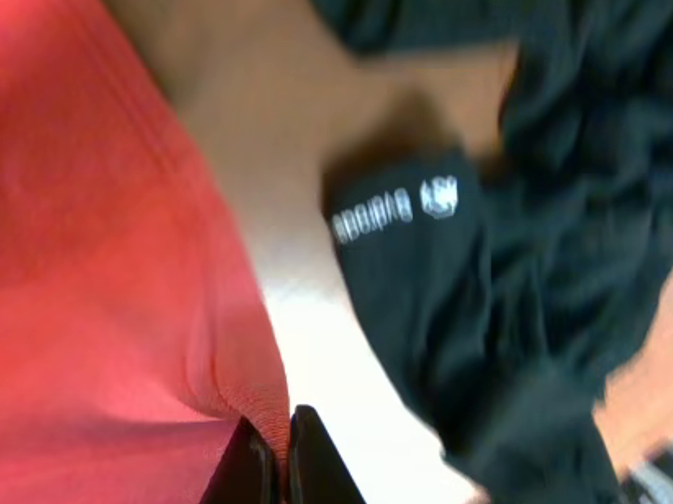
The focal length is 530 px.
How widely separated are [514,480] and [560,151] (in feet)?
0.702

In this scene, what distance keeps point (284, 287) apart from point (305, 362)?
0.173 feet

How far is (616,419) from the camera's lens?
424 mm

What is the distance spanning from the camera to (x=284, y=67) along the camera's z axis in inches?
10.76

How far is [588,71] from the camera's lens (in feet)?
1.012

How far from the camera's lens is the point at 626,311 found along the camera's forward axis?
0.345 m

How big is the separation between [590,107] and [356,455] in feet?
0.849

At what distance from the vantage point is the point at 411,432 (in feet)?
1.226

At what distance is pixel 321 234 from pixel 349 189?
1.34 inches

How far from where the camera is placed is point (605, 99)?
30.8 cm

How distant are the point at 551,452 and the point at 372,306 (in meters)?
0.161

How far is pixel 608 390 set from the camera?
0.412 metres

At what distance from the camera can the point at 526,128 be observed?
0.316m

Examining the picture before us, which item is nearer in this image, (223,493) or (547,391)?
(223,493)

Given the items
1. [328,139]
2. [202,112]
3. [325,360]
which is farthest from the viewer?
[325,360]

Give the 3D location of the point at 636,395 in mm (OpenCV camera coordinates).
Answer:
(223, 108, 422)

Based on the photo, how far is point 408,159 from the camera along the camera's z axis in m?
0.287

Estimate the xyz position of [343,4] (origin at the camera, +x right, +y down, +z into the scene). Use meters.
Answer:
(0.003, -0.124, 0.267)

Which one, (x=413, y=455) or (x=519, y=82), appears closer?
(x=519, y=82)

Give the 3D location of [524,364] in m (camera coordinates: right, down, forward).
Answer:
(0.108, 0.065, 0.320)

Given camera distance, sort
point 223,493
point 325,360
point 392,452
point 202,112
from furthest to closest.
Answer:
point 392,452
point 325,360
point 202,112
point 223,493

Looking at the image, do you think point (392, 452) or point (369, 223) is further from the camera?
point (392, 452)

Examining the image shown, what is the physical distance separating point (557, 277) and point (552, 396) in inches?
2.94
